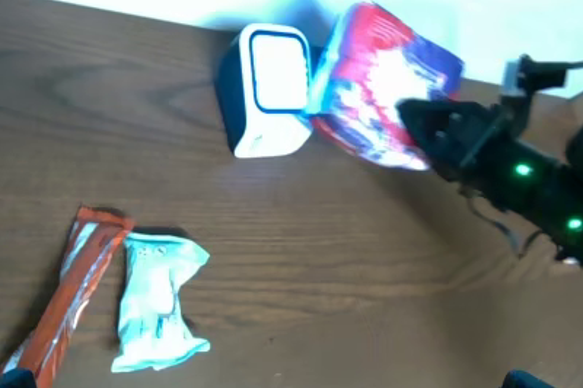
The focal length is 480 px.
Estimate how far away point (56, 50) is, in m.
0.465
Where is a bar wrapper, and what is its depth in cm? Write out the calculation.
Location: (384, 66)
Opposite edges: (357, 155), (408, 28)
Size in pixels = sqrt((408 - 357)^2 + (155 - 28)^2) = 137 px
Physical size: about 12.7 cm
Distance from the camera = focal length * physical size / size in pixels = 480 * 12.7 / 137 = 44.5 cm
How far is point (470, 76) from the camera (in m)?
0.806
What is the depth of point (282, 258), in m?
0.523
